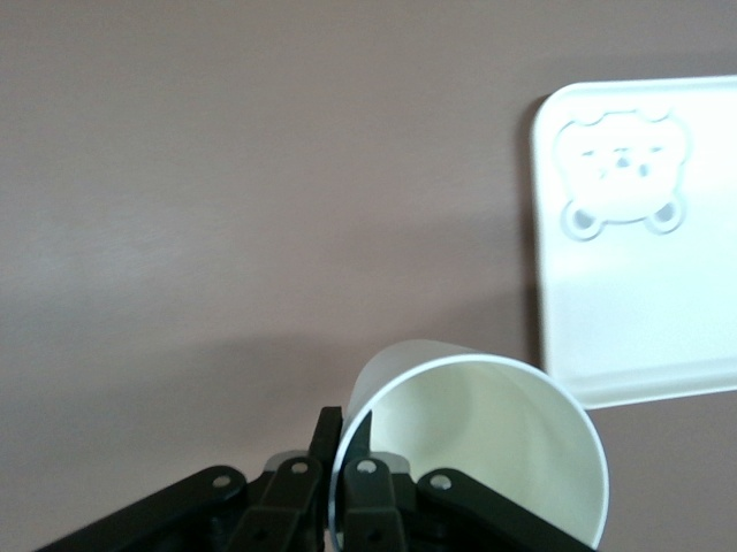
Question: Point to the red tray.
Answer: not in this picture

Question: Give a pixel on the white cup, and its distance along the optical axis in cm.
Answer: (x=473, y=447), 19.3 cm

